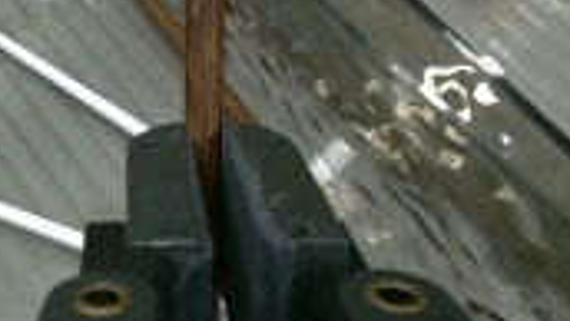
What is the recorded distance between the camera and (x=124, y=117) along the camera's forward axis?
0.826 ft

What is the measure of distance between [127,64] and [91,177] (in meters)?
0.05

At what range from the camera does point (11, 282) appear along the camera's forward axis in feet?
0.75

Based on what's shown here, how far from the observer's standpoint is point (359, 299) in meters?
0.07

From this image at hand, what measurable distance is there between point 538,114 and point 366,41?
1.79 inches

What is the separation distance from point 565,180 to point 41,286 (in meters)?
0.16

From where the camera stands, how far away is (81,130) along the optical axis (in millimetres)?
253

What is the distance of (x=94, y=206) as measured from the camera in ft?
0.79

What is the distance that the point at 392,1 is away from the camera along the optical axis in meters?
0.20

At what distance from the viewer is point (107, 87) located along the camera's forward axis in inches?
10.31

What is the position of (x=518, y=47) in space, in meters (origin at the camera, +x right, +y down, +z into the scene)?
(0.084, -0.042, 0.285)

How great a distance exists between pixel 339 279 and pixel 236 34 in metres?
0.19

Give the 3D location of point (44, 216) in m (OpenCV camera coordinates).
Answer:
(-0.083, 0.020, 0.239)

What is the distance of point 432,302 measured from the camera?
74 mm

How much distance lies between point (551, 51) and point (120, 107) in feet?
0.52

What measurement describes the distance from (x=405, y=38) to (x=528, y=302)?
0.263ft

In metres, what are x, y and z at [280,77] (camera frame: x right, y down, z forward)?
(-0.003, -0.028, 0.246)

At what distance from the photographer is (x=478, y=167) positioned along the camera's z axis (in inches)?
7.64
